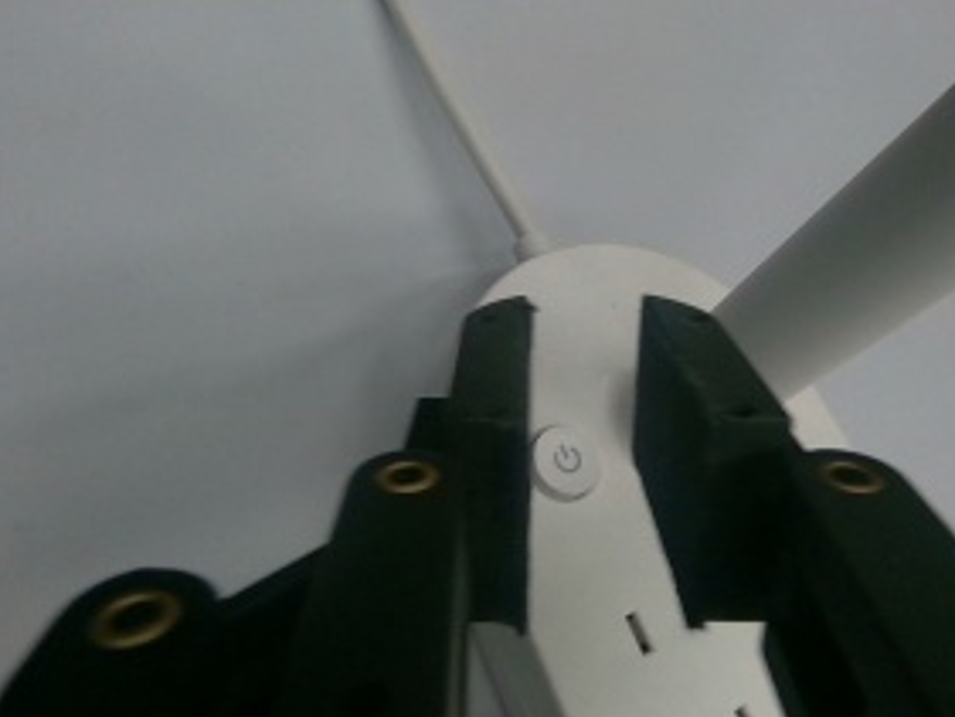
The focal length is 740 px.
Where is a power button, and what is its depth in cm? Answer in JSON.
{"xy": [562, 457], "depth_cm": 15.5}
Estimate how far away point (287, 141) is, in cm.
21.3
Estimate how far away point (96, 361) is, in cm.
16.7
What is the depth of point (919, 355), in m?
0.260
